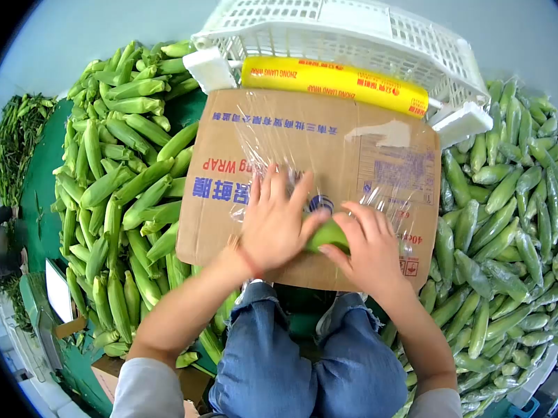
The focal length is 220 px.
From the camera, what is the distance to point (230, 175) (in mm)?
363

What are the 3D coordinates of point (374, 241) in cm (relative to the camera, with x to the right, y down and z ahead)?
(11.7, 4.1, 24.4)

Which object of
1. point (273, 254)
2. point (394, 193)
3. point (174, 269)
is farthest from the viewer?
point (174, 269)

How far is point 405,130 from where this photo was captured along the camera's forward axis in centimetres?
35.0

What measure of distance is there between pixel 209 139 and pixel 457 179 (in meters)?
0.653

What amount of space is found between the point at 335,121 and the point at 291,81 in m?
0.135

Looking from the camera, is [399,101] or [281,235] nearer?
[281,235]

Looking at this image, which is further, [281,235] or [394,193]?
[394,193]

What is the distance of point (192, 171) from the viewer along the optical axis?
36.2 cm

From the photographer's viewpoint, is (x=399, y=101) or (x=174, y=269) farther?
(x=174, y=269)

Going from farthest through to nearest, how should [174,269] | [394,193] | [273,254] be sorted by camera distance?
1. [174,269]
2. [394,193]
3. [273,254]

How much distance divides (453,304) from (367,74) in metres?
0.716

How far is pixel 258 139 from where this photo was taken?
36.5cm

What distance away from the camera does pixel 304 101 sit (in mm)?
370

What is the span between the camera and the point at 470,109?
22.6 centimetres

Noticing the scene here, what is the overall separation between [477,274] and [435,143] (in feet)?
1.316

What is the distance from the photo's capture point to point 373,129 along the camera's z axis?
0.355 m

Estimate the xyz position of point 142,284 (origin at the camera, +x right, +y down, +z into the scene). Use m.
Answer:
(-0.393, 0.211, 0.497)

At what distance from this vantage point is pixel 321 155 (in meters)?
0.358

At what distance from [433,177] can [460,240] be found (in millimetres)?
260

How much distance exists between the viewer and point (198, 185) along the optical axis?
360 mm

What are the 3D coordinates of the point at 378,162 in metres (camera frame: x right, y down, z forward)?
(0.177, -0.084, 0.350)

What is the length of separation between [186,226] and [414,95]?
20.91 inches
